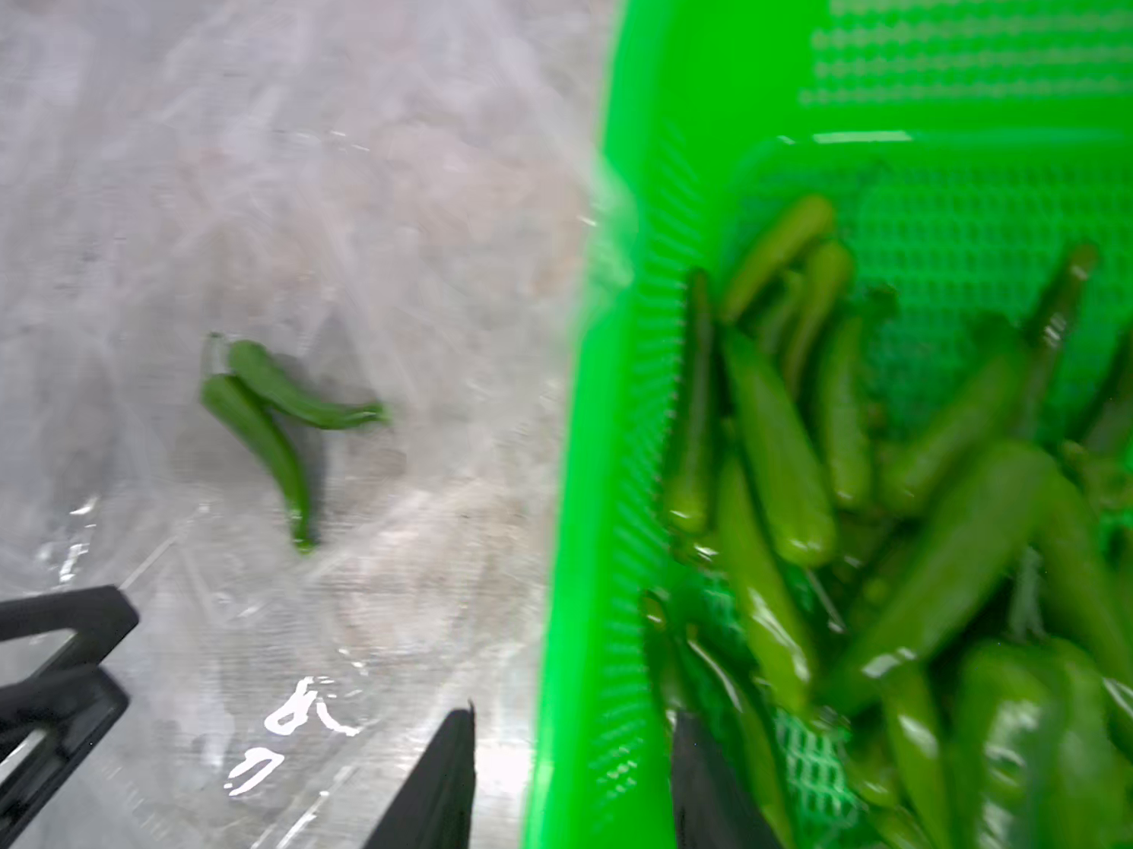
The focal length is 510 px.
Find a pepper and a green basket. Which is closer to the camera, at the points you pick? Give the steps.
Pepper: at (975, 535), depth ≈ 14.5 cm
Green basket: at (1001, 124), depth ≈ 21.4 cm
Depths: 14.5 < 21.4
Closer to the camera: pepper
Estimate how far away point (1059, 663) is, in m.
0.134
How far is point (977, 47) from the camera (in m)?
0.193
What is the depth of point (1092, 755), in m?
0.136
